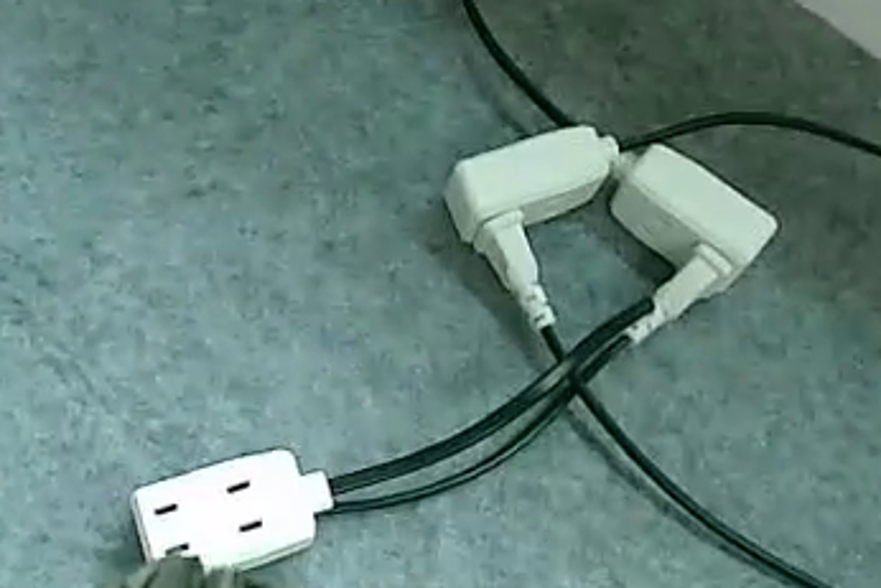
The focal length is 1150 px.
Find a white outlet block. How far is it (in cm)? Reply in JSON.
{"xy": [225, 507], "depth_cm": 32.7}
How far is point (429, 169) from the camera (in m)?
0.405
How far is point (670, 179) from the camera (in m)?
0.380
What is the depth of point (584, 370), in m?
0.372
